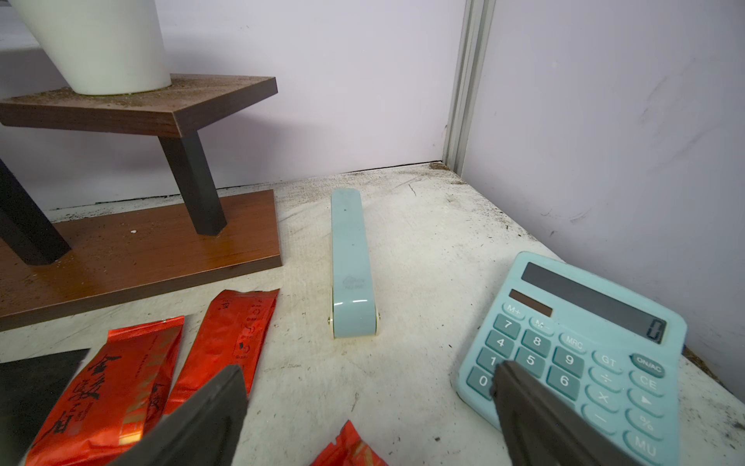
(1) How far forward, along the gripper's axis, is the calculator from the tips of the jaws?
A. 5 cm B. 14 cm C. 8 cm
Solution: C
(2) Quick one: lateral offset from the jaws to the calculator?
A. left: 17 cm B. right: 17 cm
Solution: B
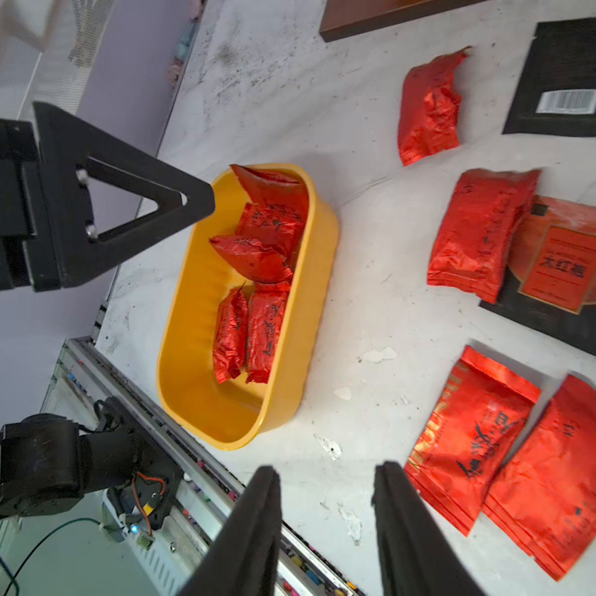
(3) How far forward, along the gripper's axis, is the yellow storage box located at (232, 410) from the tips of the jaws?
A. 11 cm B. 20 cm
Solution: B
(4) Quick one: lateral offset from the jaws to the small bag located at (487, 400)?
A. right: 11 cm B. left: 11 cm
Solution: A
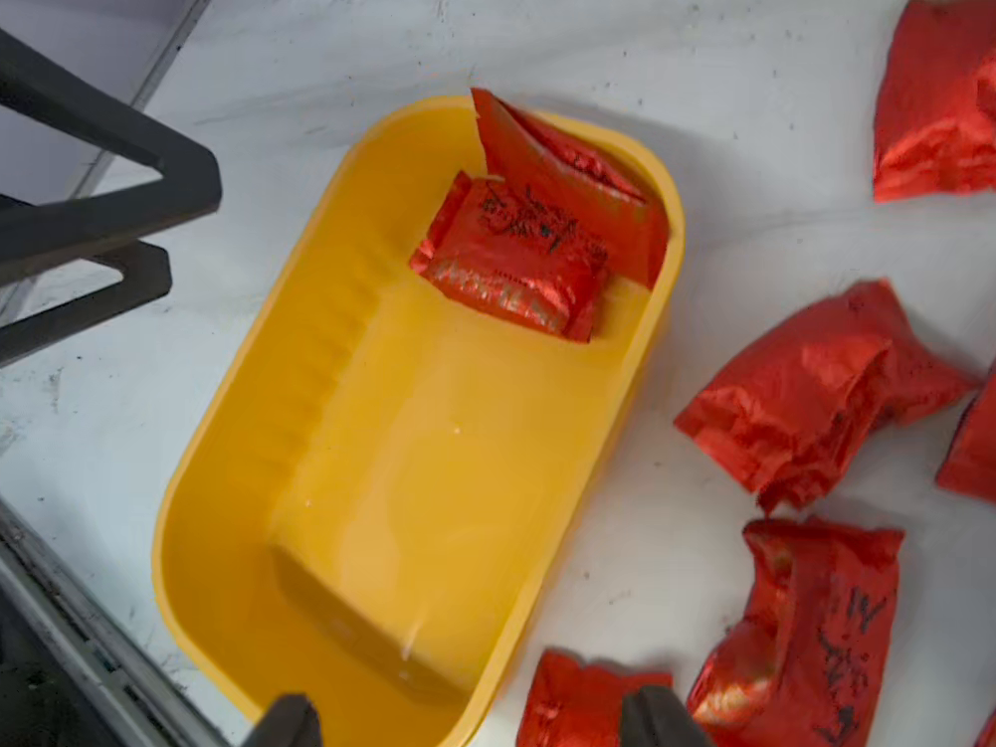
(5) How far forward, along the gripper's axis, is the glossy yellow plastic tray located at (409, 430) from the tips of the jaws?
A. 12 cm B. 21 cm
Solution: B
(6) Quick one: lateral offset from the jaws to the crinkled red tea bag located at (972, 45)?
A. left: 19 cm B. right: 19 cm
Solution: B
